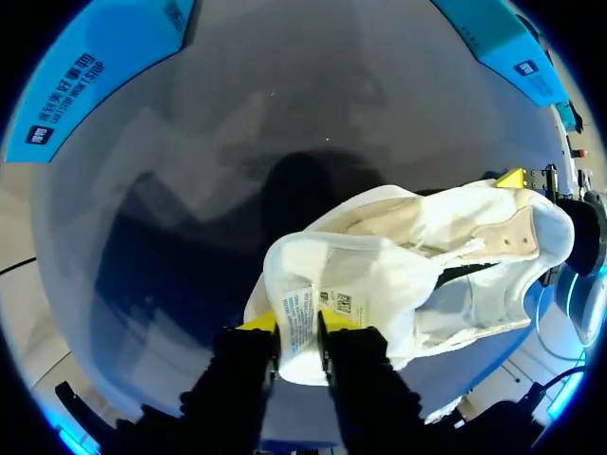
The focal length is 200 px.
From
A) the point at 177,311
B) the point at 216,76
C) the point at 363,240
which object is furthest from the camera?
the point at 177,311

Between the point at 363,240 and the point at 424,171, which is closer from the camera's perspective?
the point at 363,240

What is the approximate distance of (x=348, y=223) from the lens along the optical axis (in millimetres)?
142

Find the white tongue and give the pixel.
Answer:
[331, 276]

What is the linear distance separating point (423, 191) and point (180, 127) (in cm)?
21.9

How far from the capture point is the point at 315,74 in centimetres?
13.5

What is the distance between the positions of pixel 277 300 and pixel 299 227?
0.232ft

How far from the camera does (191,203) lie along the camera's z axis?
0.14 metres

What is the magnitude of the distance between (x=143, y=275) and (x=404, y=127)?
27.9 cm

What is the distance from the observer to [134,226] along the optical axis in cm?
14.2

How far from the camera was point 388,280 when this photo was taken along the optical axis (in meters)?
0.11

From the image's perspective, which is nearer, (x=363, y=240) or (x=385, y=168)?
(x=363, y=240)

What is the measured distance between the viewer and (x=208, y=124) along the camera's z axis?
136mm

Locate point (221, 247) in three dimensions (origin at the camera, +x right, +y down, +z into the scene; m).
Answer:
(-0.064, 0.015, 0.149)

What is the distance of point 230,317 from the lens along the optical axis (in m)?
0.16

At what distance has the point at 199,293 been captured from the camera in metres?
0.15

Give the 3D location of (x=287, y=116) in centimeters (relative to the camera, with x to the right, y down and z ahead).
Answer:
(-1.2, -8.7, 13.9)

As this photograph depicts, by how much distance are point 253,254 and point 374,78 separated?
0.19 metres
